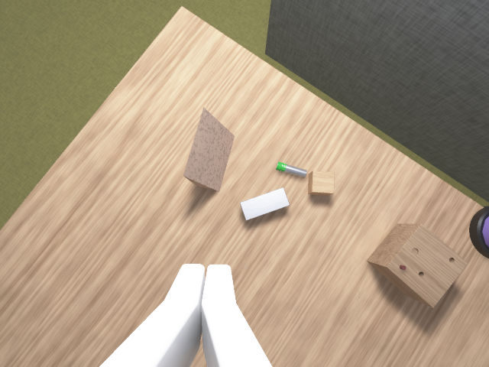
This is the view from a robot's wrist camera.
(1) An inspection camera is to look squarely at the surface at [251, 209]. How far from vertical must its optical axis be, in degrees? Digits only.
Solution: 0
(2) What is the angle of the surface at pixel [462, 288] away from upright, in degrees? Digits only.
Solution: 90
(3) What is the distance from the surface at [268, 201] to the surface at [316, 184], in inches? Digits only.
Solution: 3
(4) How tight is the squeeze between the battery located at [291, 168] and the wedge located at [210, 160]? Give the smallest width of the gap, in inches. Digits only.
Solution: 3
